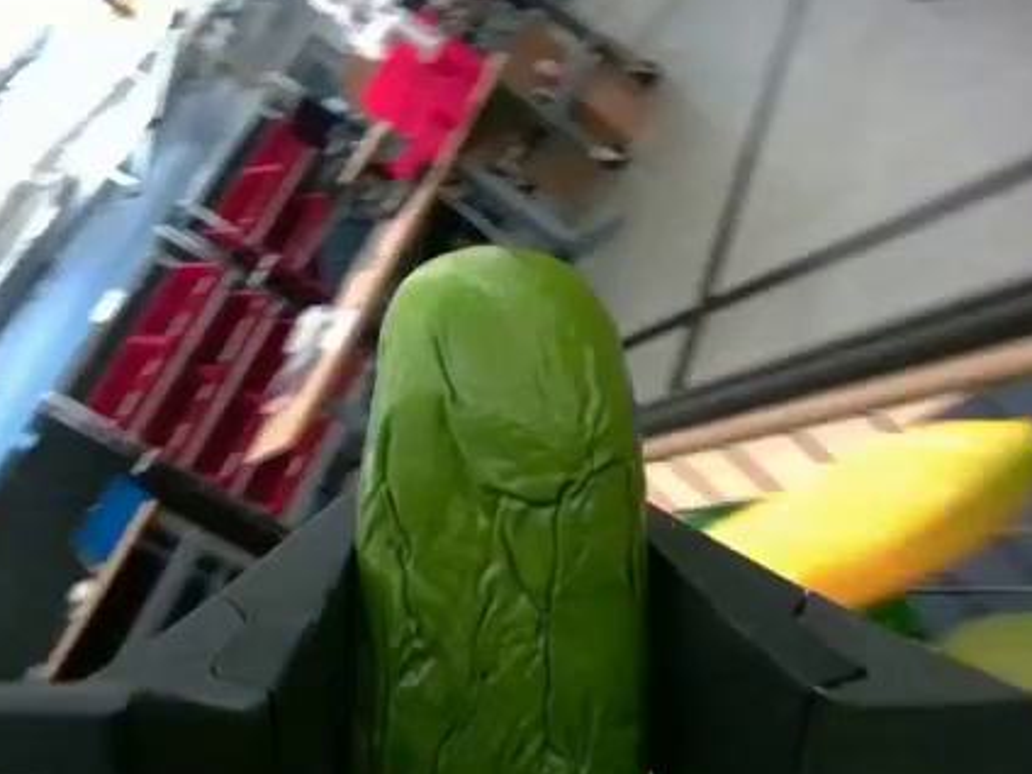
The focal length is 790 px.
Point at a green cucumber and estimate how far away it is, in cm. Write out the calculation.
Location: (502, 534)
Edges: (356, 534), (643, 534)
Apparent span = 643 - 356 = 287 px
True span ~ 3.0 cm
Depth = focal length * true span / apparent span = 790 * 3.0 / 287 = 8.3 cm
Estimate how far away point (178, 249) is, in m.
4.63
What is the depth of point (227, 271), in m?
4.61
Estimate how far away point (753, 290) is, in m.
2.11
